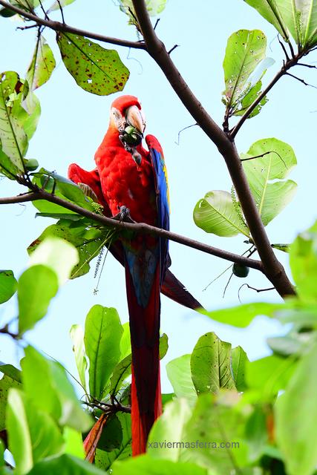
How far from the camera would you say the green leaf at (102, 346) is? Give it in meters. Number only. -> 1.94
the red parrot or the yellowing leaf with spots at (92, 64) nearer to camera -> yellowing leaf with spots
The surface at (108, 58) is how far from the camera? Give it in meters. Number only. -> 1.92
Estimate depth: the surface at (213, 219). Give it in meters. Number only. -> 1.93
